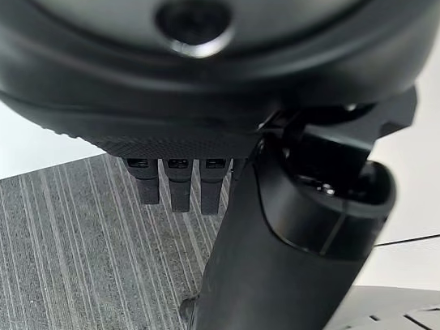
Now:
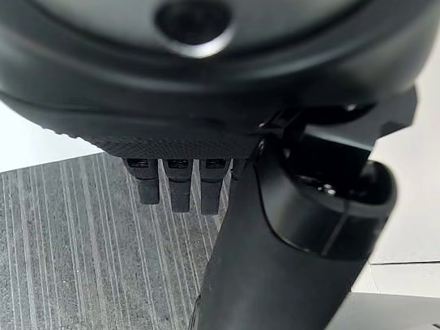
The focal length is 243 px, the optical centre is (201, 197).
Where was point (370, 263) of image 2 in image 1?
hidden
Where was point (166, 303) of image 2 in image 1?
[143, 312]
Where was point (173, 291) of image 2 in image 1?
[149, 299]
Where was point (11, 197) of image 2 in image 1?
out of view
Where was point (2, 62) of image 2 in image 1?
on the gripper
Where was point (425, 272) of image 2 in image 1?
[381, 252]
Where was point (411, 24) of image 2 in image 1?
on the gripper
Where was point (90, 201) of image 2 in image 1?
[54, 214]
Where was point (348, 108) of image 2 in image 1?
on the gripper
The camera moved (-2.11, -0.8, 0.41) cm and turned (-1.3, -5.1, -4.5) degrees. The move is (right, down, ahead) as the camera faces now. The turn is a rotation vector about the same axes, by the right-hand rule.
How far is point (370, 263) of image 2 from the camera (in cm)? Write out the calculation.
Same point in image 1: hidden, so can't triangulate
Estimated depth ≈ 48.5 cm
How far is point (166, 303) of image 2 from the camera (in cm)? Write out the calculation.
Same point in image 1: (143, 312)
Lens distortion: small
Without the rotation = (143, 312) rotated by (1.3, 5.1, 4.5) degrees = (158, 299)
Shift in x = 158 − 166 = -8 px, too small to triangulate
Estimated depth ≈ 55.4 cm
